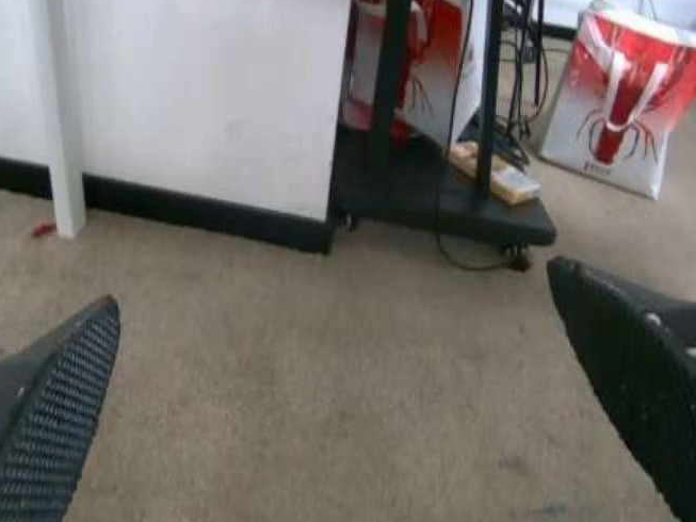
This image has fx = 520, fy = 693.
What's farther from the viewpoint: the spot at x=439, y=264 or the spot at x=619, y=105? the spot at x=619, y=105
Quick check: how far is the spot at x=619, y=105 from the spot at x=163, y=381? ~116.5 centimeters
What is the Euclidean distance between the spot at x=420, y=311 and the spot at x=439, y=264? ~13.3 centimeters
For this image, determine the depth of the spot at x=204, y=29. ~76.2 centimeters
Compare the spot at x=410, y=132 with the spot at x=392, y=79: which one is closer to the camera? the spot at x=392, y=79
what is distance of the spot at x=163, y=381 to the camera ~63.2 centimeters
Is the camera more than 200 centimeters away from the spot at x=420, y=311? (yes/no) no
